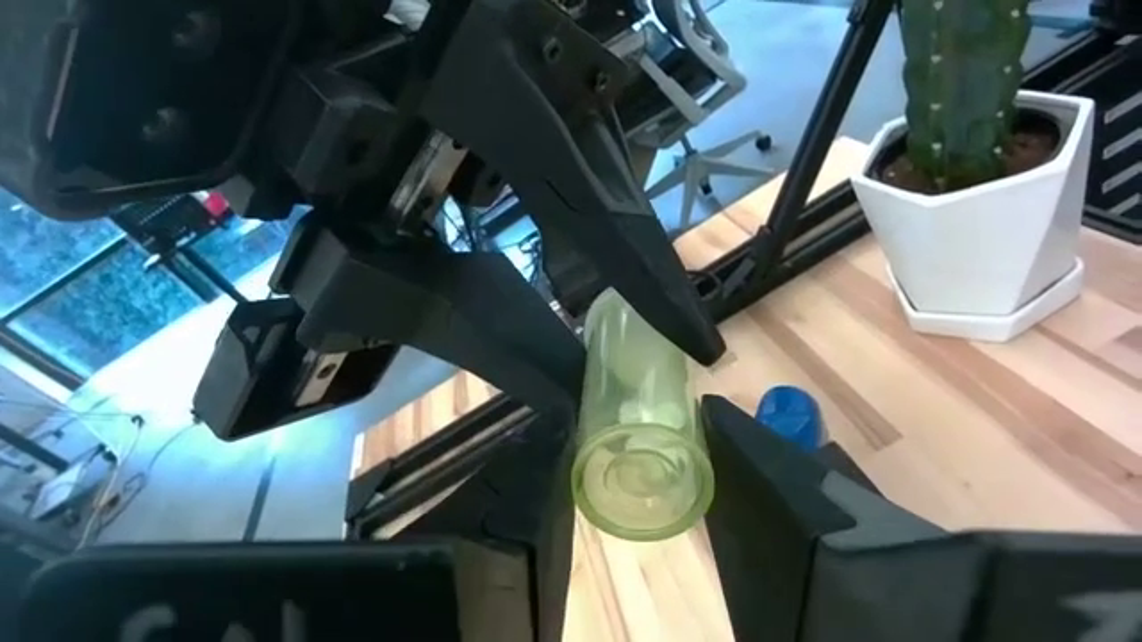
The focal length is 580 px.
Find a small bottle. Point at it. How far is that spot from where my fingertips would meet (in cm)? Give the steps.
Where the fingertips would meet: pixel (630, 427), depth ≈ 11.0 cm
Small bottle: pixel (639, 471), depth ≈ 9.1 cm
Forward = object depth - fingertip depth = 9.1 - 11.0 = -1.9 cm
Right of the fingertips ≈ 0.0 cm
Down from the fingertips ≈ 0.4 cm
Total distance = sqrt(forward^2 + right^2 + down^2) = sqrt((-1.9)^2 + 0.0^2 + 0.4^2) = 1.9 cm
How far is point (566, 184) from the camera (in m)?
0.116
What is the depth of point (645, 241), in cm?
11.8
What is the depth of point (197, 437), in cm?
340.0
